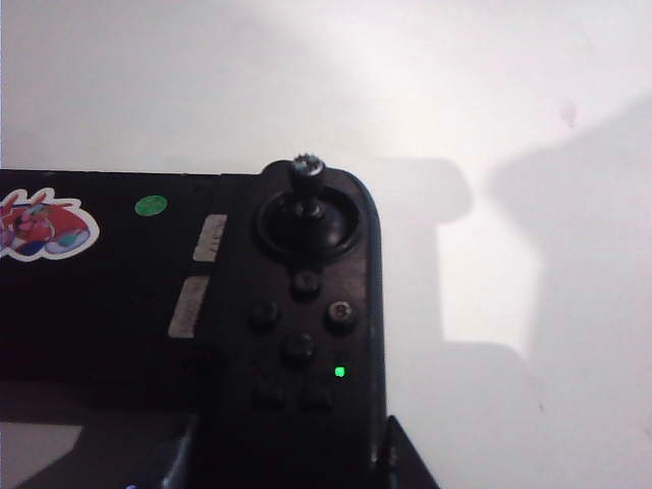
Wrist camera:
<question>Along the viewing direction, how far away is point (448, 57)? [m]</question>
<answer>0.248 m from the camera.</answer>
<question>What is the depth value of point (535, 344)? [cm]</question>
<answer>Approximately 15.3 cm.</answer>
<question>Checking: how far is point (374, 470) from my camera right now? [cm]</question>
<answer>Around 9.0 cm.</answer>
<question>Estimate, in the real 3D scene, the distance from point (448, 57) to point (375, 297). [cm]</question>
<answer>Around 18.1 cm.</answer>
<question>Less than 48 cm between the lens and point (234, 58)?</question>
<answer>yes</answer>
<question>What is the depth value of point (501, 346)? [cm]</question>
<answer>About 15.3 cm from the camera.</answer>
